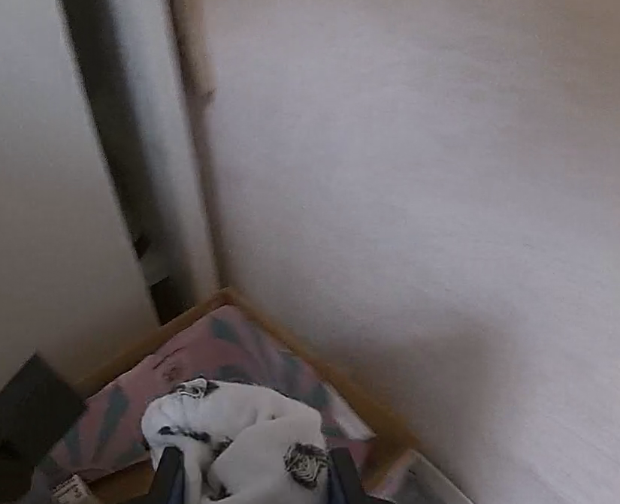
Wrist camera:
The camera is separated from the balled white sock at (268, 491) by 10.0 cm.
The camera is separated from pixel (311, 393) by 25.3 cm.
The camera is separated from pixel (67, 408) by 14.0 cm.
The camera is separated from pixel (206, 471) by 10.9 cm.
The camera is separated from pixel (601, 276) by 13.6 cm.
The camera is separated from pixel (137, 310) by 34.5 cm.
